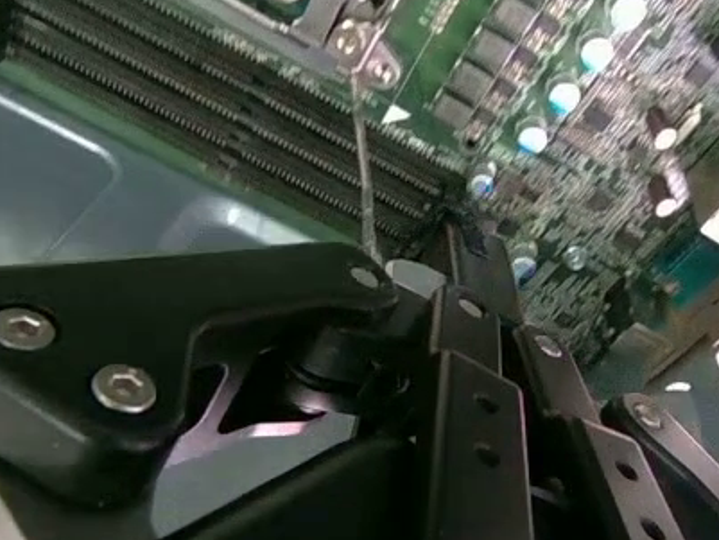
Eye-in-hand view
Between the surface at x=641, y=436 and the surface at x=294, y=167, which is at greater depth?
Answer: The surface at x=294, y=167
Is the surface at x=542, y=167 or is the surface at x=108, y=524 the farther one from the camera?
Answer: The surface at x=542, y=167
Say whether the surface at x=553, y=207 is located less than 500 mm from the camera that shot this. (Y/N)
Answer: Y
